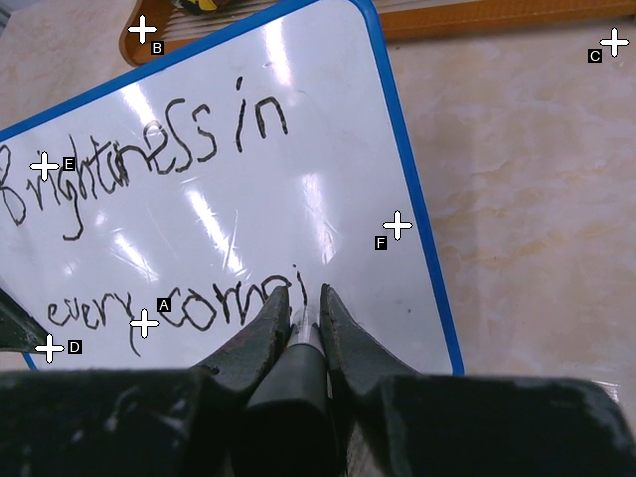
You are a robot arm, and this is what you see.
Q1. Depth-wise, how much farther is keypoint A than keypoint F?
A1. By about 6.2 centimetres.

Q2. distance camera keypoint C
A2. Estimated at 25.9 centimetres.

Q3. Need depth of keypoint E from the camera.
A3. Keypoint E sits about 22.9 centimetres away.

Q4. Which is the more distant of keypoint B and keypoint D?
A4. Probably keypoint B.

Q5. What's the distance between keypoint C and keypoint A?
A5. Straight line: 36.2 centimetres.

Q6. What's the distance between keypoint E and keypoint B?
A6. Looks like 30.7 centimetres.

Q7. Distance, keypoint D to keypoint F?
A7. approx 26.0 centimetres

